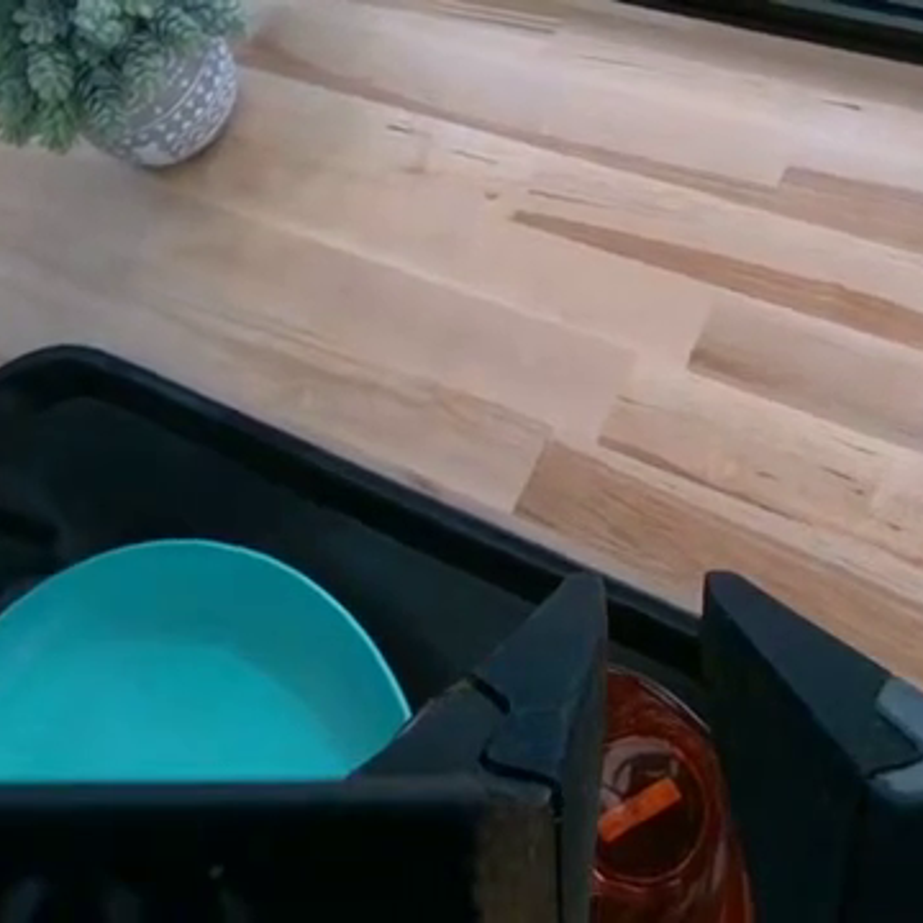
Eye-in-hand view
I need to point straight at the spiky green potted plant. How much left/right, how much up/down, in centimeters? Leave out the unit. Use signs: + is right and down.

[-23.2, -9.1]

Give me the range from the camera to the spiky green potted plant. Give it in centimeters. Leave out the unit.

38.6

